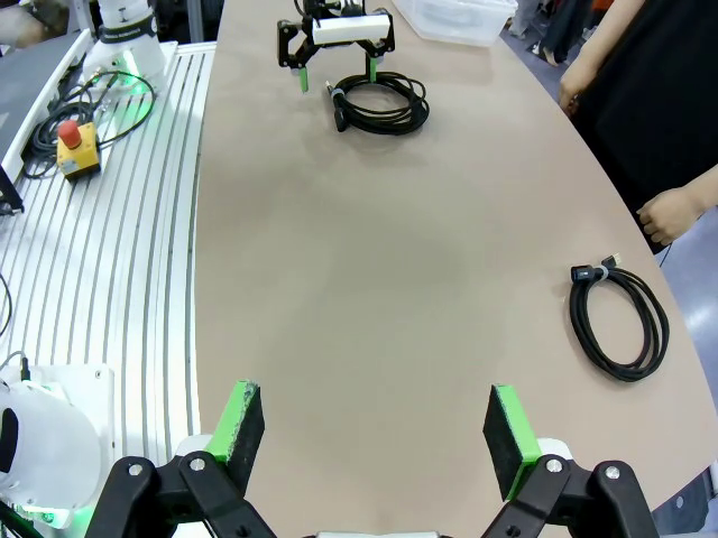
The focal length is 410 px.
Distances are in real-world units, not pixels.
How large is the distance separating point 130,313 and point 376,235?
350 millimetres

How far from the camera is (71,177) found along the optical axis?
23.06 inches

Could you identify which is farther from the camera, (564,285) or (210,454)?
(564,285)

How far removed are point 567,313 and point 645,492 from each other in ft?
0.75

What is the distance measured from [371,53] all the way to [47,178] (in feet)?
2.05

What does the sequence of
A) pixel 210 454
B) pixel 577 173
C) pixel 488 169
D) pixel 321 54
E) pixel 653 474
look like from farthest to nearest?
1. pixel 321 54
2. pixel 577 173
3. pixel 488 169
4. pixel 653 474
5. pixel 210 454

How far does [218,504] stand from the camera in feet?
0.25

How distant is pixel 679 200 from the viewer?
57.8cm

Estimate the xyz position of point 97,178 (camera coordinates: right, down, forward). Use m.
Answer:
(-0.467, -0.175, 0.604)

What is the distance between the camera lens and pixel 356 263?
408 millimetres

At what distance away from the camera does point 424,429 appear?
33.1 cm

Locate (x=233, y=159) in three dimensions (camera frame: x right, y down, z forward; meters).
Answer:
(-0.151, -0.142, 0.461)

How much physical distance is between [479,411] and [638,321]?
26.2cm

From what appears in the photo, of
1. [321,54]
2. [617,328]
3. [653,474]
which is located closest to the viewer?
[653,474]

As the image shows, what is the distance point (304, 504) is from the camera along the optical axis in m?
0.29

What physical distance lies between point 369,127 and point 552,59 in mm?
3070

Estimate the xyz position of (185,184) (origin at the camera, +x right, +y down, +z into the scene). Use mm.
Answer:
(-287, -153, 619)

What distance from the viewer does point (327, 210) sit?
1.439 feet

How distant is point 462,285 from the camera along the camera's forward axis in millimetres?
412

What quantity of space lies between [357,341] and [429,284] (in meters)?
0.10

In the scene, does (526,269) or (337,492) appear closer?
(337,492)

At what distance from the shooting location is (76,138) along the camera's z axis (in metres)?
0.55

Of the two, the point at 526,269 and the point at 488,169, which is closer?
the point at 526,269
